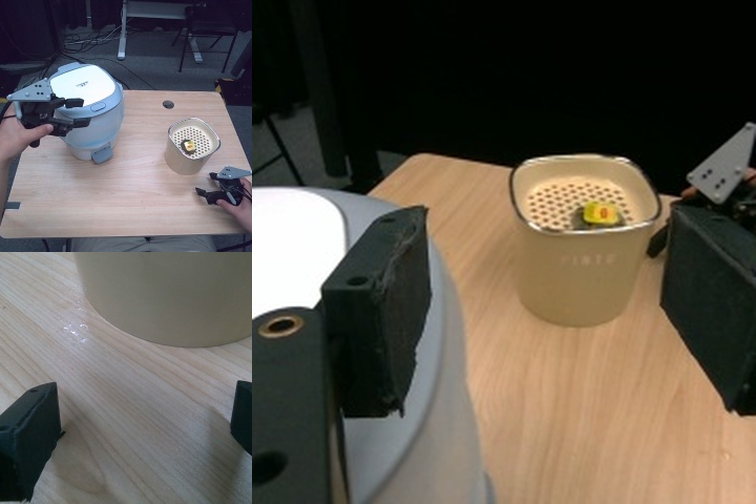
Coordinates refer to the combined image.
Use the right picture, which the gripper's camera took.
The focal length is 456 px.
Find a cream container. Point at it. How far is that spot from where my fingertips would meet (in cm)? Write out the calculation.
Where the fingertips would meet: at (558, 278), depth ≈ 11.2 cm
Cream container: at (580, 261), depth ≈ 41.7 cm
Ahead = object depth - fingertip depth = 41.7 - 11.2 = 30.5 cm
Right of the fingertips ≈ 5.0 cm
Down from the fingertips ≈ 0.3 cm
Straight-line distance = sqrt(ahead^2 + right^2 + down^2) = sqrt(30.5^2 + 5.0^2 + 0.3^2) = 30.9 cm
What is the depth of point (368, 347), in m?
0.077
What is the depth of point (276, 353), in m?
0.065
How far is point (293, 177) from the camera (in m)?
1.876
